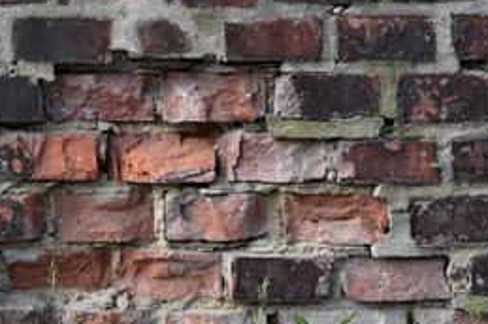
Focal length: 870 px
[request] Tell me the distance from the viewpoint to the dark brown brick near (460, 221). A rough figure will do.
[reply] Approx. 1.2 m
[request] Tell me the distance from the viewpoint to the weathered brick near (396, 279). A rough figure will do.
[reply] Approx. 1.3 m
[request] Tell me the distance from the viewpoint to the red brick near (161, 157). A rough figure will do.
[reply] Approx. 1.3 m
[request] Tell me the distance from the viewpoint to the spot at (264, 98). A rough figure will do.
[reply] Approx. 1.2 m
